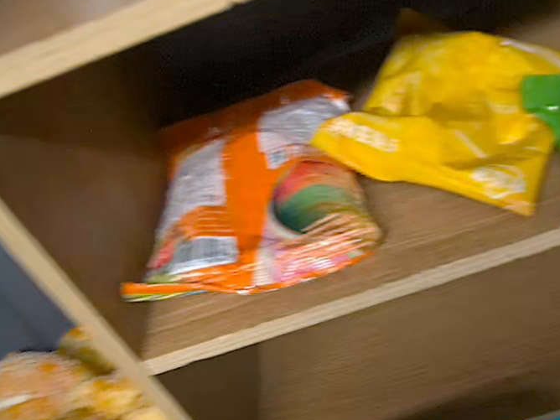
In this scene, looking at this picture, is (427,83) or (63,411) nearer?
(427,83)

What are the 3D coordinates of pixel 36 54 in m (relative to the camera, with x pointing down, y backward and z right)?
(-0.047, -0.208, -0.079)

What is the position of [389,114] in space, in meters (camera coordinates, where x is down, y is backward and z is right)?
(-0.051, -0.327, 0.065)

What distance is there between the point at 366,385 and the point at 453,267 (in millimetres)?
179

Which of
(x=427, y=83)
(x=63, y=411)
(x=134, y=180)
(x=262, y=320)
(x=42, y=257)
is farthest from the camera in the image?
(x=63, y=411)

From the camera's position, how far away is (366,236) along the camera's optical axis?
0.284 meters

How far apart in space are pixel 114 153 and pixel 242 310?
118mm

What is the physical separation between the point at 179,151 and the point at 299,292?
15.6cm

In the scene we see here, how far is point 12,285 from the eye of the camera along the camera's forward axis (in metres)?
0.589

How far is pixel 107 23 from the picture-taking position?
0.201 meters

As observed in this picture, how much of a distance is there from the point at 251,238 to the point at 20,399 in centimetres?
28.3

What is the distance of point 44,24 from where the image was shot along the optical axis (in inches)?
8.59

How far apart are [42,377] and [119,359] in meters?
0.224

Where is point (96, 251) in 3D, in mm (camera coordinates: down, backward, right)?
(21, -294, -88)

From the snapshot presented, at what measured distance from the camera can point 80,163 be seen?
1.012ft

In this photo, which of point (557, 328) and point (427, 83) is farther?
point (557, 328)

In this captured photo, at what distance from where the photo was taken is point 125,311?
0.301 meters

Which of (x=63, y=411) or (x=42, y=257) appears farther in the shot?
(x=63, y=411)

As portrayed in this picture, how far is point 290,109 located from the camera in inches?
14.75

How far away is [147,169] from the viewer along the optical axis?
37.8 centimetres

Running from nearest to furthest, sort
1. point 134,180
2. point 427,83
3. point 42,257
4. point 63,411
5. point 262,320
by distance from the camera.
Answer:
point 42,257
point 262,320
point 427,83
point 134,180
point 63,411

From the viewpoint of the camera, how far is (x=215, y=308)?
1.015 feet

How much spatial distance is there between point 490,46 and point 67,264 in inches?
9.83
